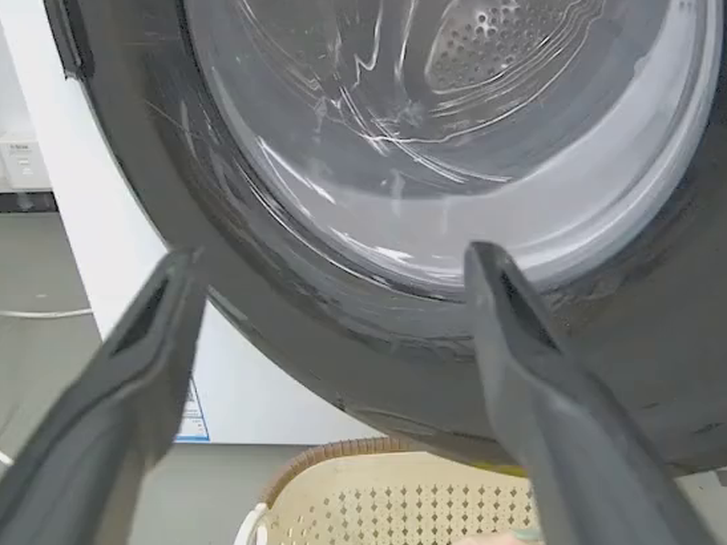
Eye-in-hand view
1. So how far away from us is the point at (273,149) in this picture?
I'd say 49.2cm.
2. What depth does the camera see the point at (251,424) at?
I'd say 66.4cm.
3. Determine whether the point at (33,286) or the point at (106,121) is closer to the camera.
It's the point at (106,121).
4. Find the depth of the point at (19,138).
That's 107.6cm.
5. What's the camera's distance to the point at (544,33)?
44.9cm from the camera.
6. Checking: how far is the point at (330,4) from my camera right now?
Around 44.9cm.
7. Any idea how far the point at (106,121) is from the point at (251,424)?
Around 34.5cm.
